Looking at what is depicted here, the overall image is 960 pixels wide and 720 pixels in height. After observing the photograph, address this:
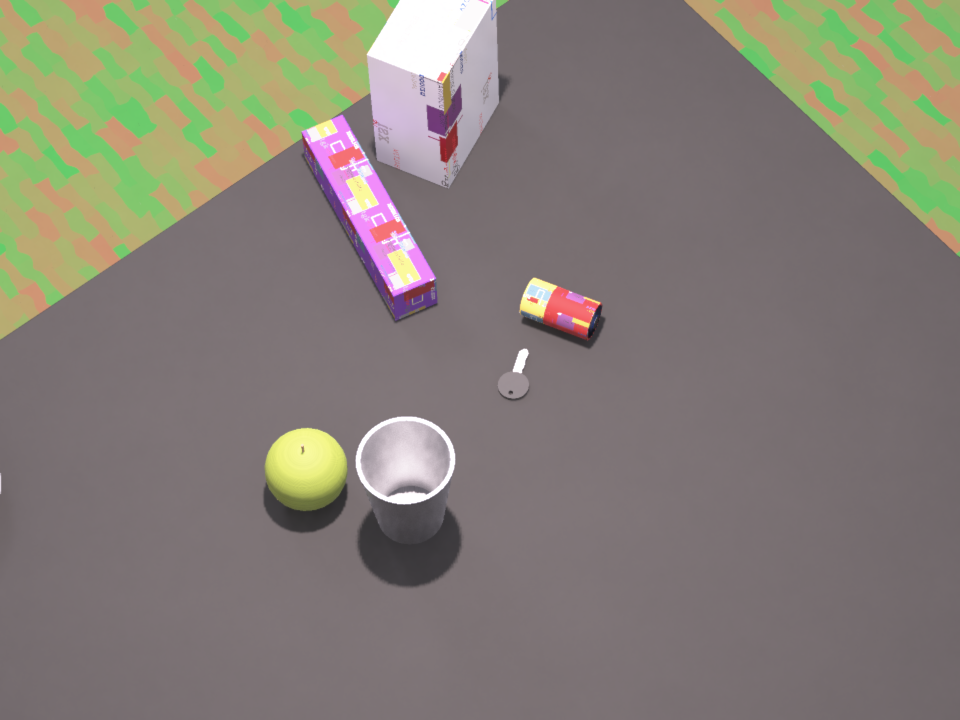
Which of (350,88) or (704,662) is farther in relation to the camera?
(350,88)

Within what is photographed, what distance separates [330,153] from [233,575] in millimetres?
386

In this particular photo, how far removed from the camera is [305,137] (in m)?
2.465

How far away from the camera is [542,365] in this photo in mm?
2392

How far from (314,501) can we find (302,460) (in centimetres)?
3.5

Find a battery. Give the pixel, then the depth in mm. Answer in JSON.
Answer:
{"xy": [560, 309], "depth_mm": 2383}

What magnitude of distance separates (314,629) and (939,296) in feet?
1.954

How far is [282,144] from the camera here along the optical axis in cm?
344.2

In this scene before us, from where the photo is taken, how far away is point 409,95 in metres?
2.387

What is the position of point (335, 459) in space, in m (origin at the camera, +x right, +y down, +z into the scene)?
(-0.115, 0.079, 2.294)

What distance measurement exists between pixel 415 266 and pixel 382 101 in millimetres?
142

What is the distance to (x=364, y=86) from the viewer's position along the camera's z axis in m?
3.482

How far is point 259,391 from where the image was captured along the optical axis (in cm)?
238.6

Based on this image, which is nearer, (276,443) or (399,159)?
(276,443)

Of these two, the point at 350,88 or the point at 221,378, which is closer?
the point at 221,378

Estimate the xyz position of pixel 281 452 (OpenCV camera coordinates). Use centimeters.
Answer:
(-15.7, 7.3, 229.1)

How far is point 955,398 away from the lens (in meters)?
2.368

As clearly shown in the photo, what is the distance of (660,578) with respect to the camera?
2.292m
